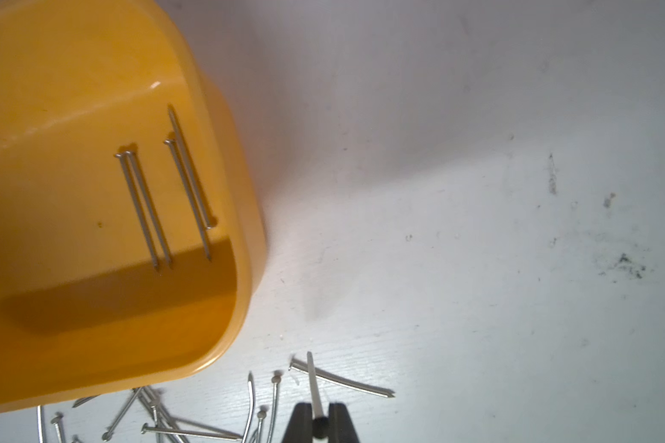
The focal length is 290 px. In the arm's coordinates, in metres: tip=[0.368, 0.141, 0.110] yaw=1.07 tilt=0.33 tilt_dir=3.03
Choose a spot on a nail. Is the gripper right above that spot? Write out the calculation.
Nail: pixel (57, 419)
Where the gripper would land: (339, 311)
Error right in the picture ≈ -0.225 m
Error up in the picture ≈ -0.093 m
Picture right, in the arm's axes = (cos(yaw), sin(yaw)) = (cos(1.07), sin(1.07)) = (0.480, 0.877)
Picture up, in the arm's axes = (-sin(yaw), cos(yaw)) = (-0.877, 0.480)
Move = error right × picture right + error up × picture up = -0.225 × (0.480, 0.877) + (-0.093) × (-0.877, 0.480) = (-0.026, -0.242) m
New position = tip + move = (0.368, 0.141) + (-0.026, -0.242) = (0.342, -0.101) m
Length of the move = √((-0.026)² + (-0.242)²) = 0.243 m
Lined up (within 0.02 m)? 0.243 ≥ 0.02, so no
